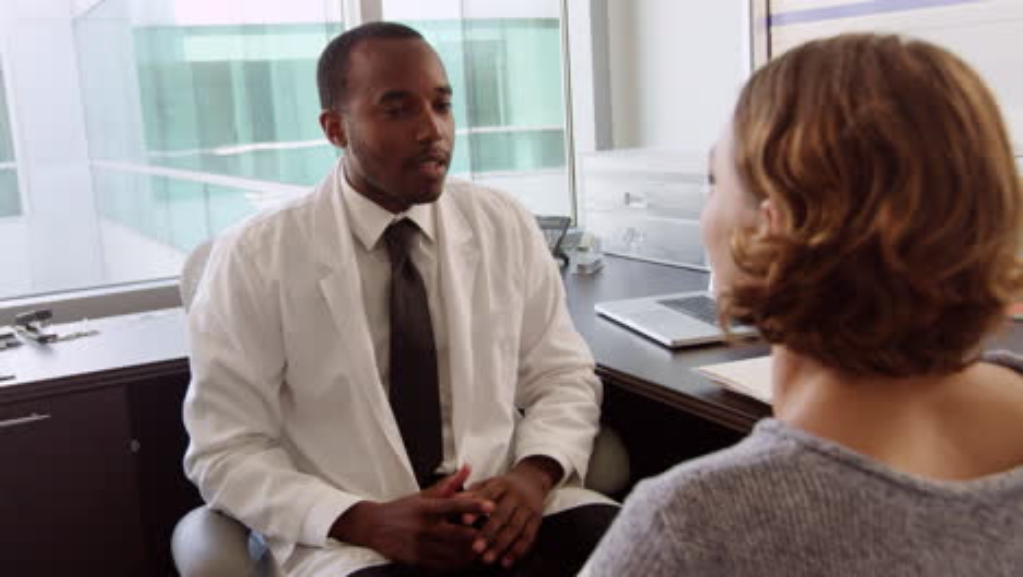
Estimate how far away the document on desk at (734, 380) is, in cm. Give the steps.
Opposite edges: (695, 370), (772, 369)
Actual size ≈ 11.2 cm
Size in pixels = √((772 - 695)² + (370 - 369)²) = 77 px
Focal length ≈ 970 px
Distance from the camera = focal length · actual size / size in pixels = 970 · 11.2 / 77 = 141.1 cm
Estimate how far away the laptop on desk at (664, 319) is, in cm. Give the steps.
Opposite edges: (594, 307), (754, 332)
Actual size ≈ 31.4 cm
Size in pixels = √((754 - 594)² + (332 - 307)²) = 162 px
Distance from the camera = focal length · actual size / size in pixels = 970 · 31.4 / 162 = 188.0 cm
